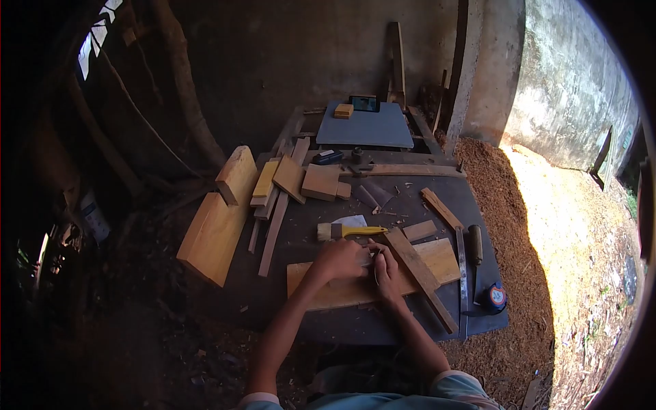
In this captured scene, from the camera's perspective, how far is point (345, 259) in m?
0.349

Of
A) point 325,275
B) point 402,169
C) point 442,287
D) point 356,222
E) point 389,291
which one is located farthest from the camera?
point 402,169

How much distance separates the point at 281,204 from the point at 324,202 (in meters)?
0.124

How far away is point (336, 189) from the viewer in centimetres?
60.3

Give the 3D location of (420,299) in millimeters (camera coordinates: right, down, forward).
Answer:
(201, 200, 419)

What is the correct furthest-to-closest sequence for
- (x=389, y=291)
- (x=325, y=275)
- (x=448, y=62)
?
(x=448, y=62)
(x=389, y=291)
(x=325, y=275)

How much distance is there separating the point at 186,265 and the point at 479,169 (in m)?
1.897

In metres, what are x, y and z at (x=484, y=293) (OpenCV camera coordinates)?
(0.381, 0.204, 0.392)

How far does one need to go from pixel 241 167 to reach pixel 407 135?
67.9 cm

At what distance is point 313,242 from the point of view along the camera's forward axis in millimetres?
530

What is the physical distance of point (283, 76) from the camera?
45.92 inches

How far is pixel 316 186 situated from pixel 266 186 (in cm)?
14.7

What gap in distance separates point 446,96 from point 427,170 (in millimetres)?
832

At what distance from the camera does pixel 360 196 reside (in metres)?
0.610

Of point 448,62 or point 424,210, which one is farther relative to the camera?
point 448,62

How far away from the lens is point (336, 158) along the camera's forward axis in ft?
2.325

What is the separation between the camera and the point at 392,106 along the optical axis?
1.019 m

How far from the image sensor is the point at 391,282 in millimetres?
364

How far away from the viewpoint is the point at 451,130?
117.7 centimetres

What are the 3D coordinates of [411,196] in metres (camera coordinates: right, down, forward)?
(0.243, -0.048, 0.608)

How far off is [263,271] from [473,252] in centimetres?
53.6

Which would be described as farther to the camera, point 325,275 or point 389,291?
point 389,291

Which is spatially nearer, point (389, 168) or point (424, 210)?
point (424, 210)
